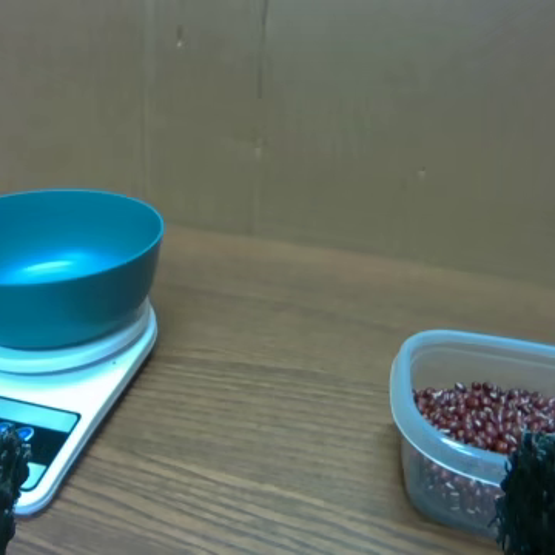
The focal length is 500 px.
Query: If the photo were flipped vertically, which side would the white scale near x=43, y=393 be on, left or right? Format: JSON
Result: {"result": "left"}
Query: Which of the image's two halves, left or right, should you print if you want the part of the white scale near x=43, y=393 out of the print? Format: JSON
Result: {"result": "right"}
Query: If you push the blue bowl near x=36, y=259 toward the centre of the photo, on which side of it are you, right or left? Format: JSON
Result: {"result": "left"}
